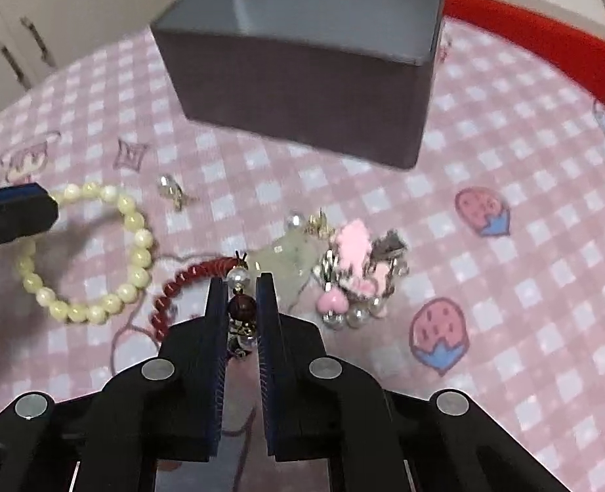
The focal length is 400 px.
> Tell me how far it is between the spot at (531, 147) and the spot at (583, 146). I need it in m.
approximately 0.04 meters
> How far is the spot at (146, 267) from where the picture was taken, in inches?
approximately 7 inches
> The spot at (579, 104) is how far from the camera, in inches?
approximately 9 inches
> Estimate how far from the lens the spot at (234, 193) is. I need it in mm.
approximately 208 millimeters
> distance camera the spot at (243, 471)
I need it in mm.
approximately 143 millimeters
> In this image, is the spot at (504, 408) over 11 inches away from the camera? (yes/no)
no
